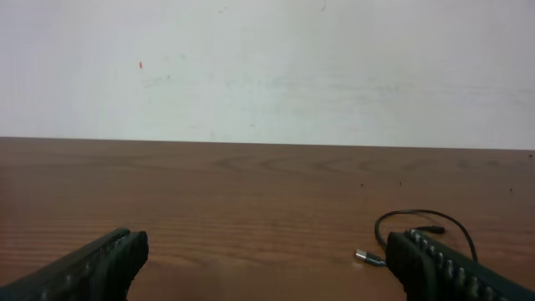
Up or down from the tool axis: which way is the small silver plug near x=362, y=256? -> Down
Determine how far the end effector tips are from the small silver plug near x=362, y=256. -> About 11.3 inches
